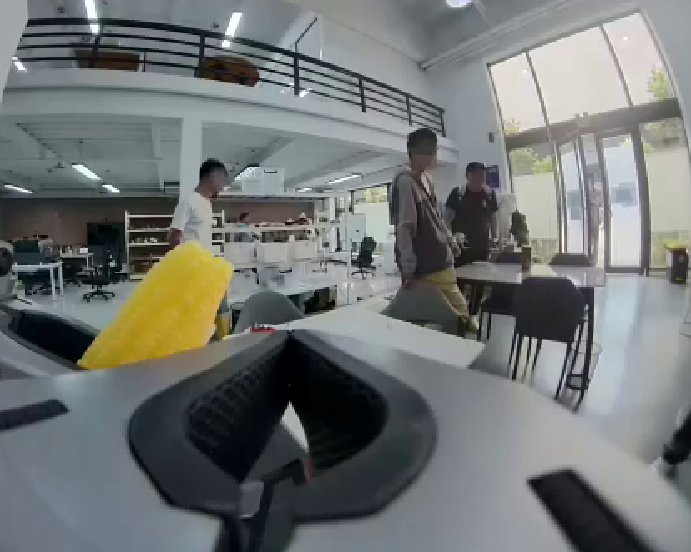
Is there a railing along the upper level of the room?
Yes, a dark one.

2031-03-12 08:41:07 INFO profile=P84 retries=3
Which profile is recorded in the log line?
The recorded profile is P84.

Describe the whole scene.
The view shows a bright, open indoor space with white walls, tables, chairs, shelves and an upper level behind a railing. Several people are in the room, and tall glass doors and windows let in daylight on the right. In the foreground are dark gripper parts and a yellow corn cob.

For pixel column 282, row 65 and pixel column 514, row 219, whose distance to the camera is larger?
pixel column 514, row 219

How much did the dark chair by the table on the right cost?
The photo can't tell us what the chair cost.

Which lies at a shorter distance from the camera: pixel column 334, row 17 or pixel column 105, row 109?
pixel column 105, row 109

How far does the cob at pixel column 159, row 309 lie from the point of view of this shot (feet)? Number only.
0.4

What's the camera's distance to pixel column 251, row 84 (feet)? Number only.
8.4

